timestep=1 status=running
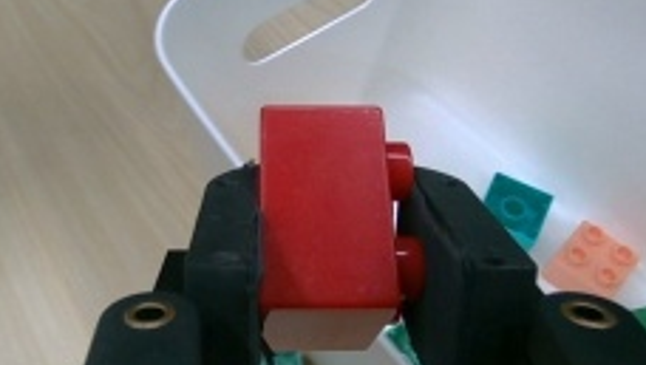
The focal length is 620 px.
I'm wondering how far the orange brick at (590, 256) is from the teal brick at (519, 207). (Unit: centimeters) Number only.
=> 4.1
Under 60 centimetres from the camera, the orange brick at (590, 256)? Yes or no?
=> Yes.
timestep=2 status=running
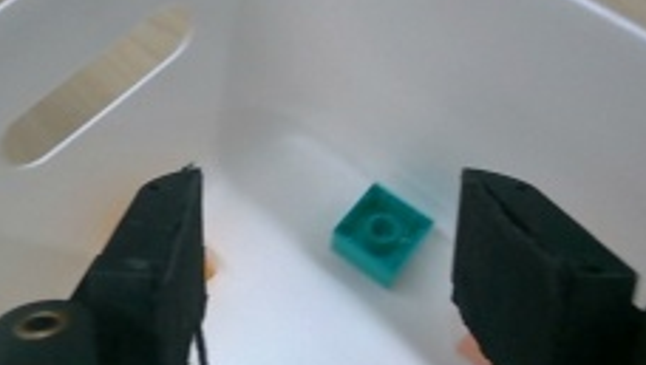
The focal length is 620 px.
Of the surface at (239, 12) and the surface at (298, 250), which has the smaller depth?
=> surface at (239, 12)
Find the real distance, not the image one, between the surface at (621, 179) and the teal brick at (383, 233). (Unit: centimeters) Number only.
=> 10.0
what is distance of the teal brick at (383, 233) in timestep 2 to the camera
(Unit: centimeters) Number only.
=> 26.8
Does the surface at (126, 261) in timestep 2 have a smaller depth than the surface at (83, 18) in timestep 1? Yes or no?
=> Yes.
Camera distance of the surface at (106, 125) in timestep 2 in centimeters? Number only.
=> 22.8
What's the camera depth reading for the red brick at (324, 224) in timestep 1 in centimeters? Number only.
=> 9.2
